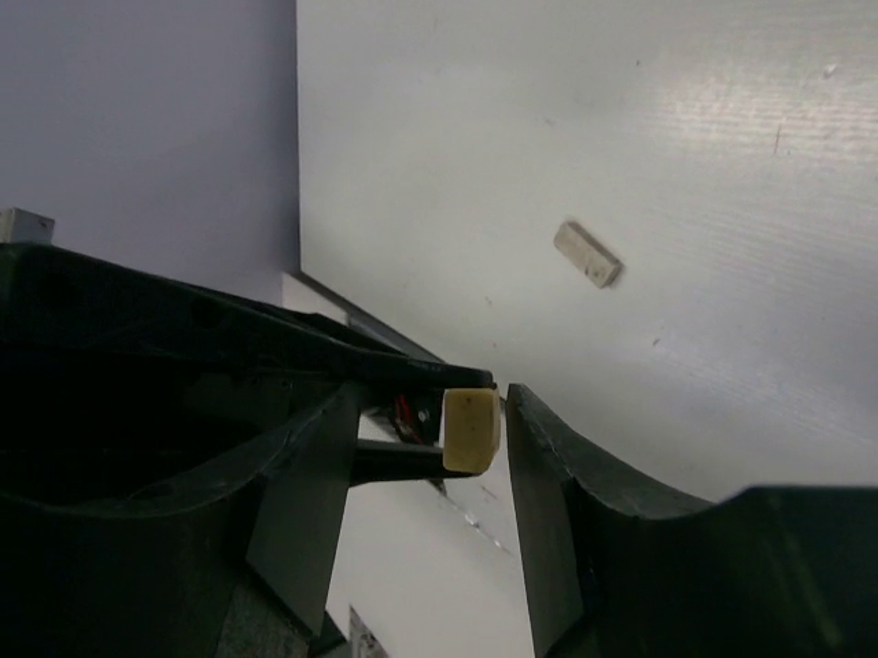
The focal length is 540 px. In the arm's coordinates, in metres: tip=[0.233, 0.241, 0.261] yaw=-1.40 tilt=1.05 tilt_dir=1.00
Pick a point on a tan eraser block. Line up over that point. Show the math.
Tan eraser block: at (471, 407)
Where the gripper would land: (444, 390)
Error right in the image ≈ 0.010 m
Error up in the image ≈ -0.003 m
Image right, in the arm's axes = (cos(yaw), sin(yaw)) = (cos(-1.40), sin(-1.40)) = (0.170, -0.985)
Image up, in the arm's axes = (-sin(yaw), cos(yaw)) = (0.985, 0.170)
Move = error right · image right + error up · image up = 0.010 · (0.170, -0.985) + (-0.003) · (0.985, 0.170) = (-0.001, -0.010) m
New position = tip + move = (0.233, 0.241) + (-0.001, -0.010) = (0.232, 0.231) m
Distance to move = √((-0.001)² + (-0.010)²) = 0.010 m
Lined up to begin with (within 0.02 m)? 0.010 < 0.02, so yes
